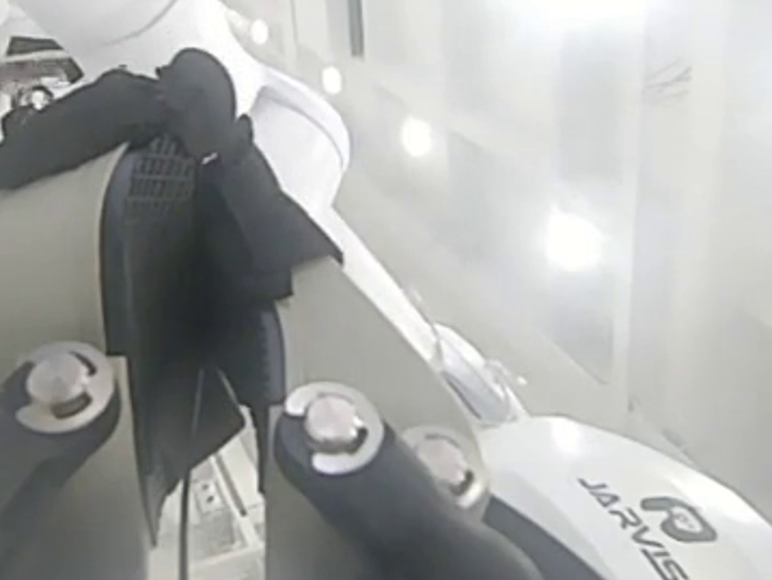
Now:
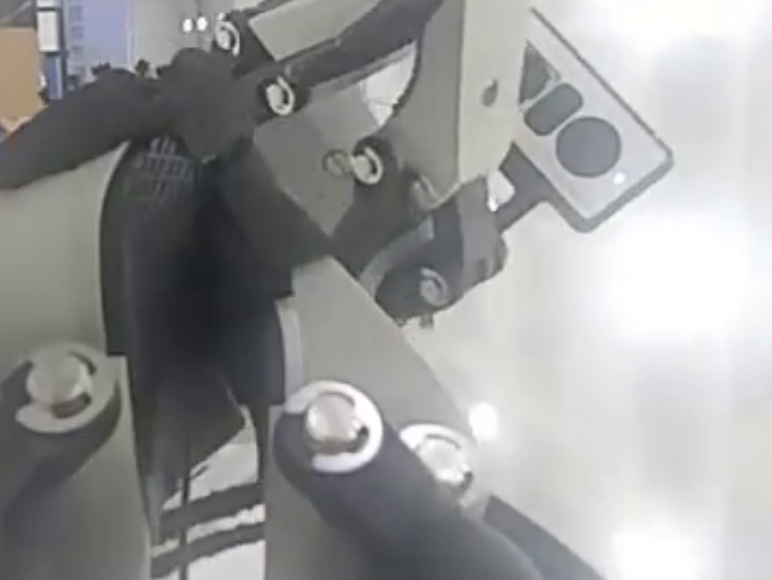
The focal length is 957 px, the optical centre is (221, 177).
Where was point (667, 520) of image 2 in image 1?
[584, 205]
